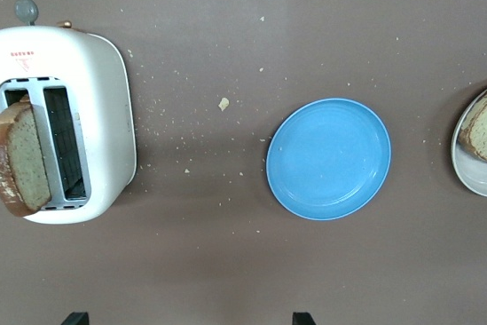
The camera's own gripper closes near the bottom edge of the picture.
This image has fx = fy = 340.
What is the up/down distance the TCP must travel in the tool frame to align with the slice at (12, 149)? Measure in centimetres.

8.6 centimeters up

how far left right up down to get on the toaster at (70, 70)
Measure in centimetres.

14.1 centimeters to the left; 17.0 centimeters up

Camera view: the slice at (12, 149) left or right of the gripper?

Left

